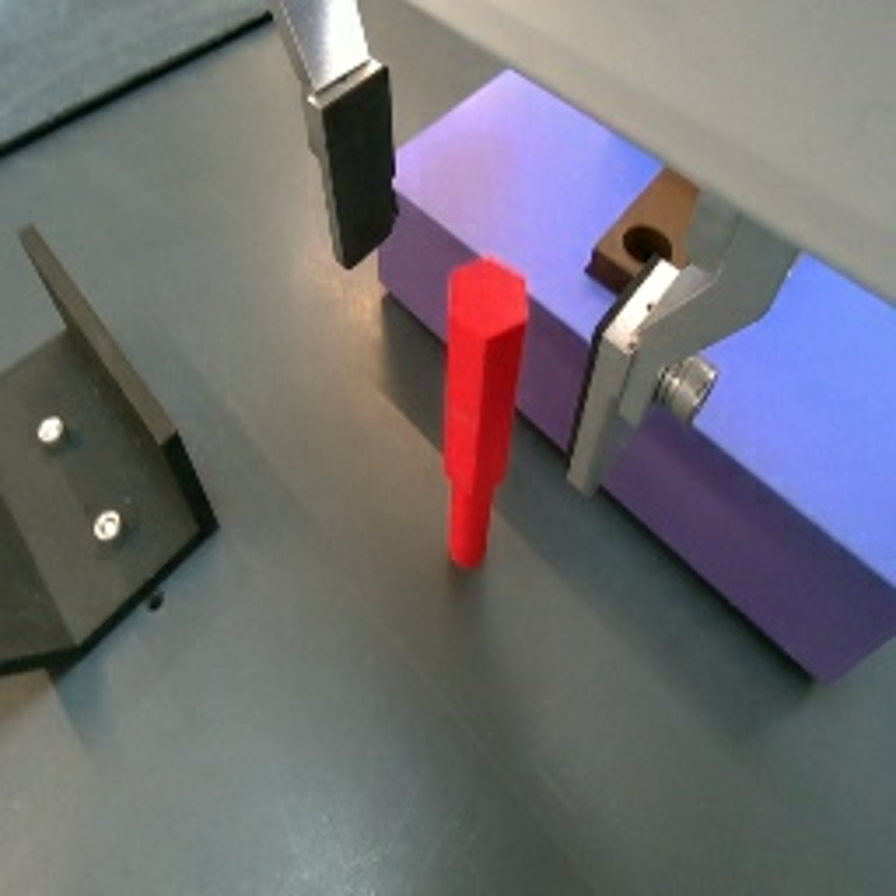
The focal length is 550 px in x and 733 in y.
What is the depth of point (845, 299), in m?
0.208
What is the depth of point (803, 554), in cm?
17.1
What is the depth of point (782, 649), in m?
0.201
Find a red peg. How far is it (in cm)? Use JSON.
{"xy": [488, 302], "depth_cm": 13.7}
